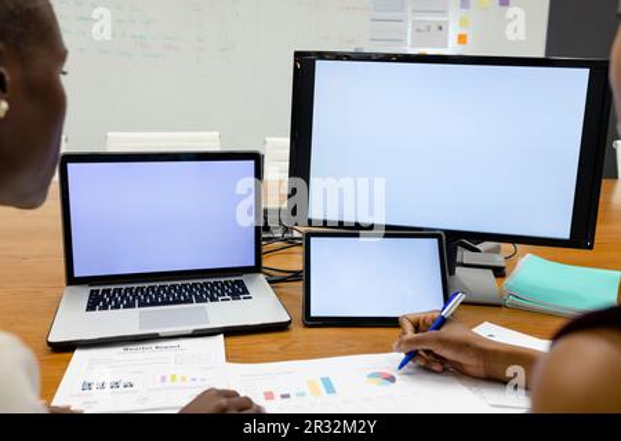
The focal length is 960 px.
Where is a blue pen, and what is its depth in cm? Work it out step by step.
Pixel: (439, 321)
Edge pixels: (399, 370), (462, 292)
Span in pixels = √((462 - 399)² + (370 - 292)²) = 100 px
Real span ≈ 15.6 cm
Depth = focal length · real span / span in pixels = 960 · 15.6 / 100 = 149.8 cm
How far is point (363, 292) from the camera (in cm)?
159.9
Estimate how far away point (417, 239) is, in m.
1.64
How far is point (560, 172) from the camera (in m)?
1.62
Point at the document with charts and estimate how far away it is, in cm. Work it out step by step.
Pixel: (353, 387)
Edge pixels: (232, 379), (491, 409)
Span in pixels = √((491 - 232)² + (409 - 379)²) = 261 px
Real span ≈ 37.8 cm
Depth = focal length · real span / span in pixels = 960 · 37.8 / 261 = 139.0 cm
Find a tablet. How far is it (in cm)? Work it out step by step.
Pixel: (371, 277)
Edge pixels: (304, 284), (446, 269)
Span in pixels = √((446 - 304)² + (284 - 269)²) = 143 px
Real span ≈ 23.8 cm
Depth = focal length · real span / span in pixels = 960 · 23.8 / 143 = 159.8 cm
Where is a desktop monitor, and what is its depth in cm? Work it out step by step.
Pixel: (453, 144)
Edge pixels: (293, 127), (602, 157)
Span in pixels = √((602 - 293)² + (157 - 127)²) = 310 px
Real span ≈ 53.3 cm
Depth = focal length · real span / span in pixels = 960 · 53.3 / 310 = 165.1 cm
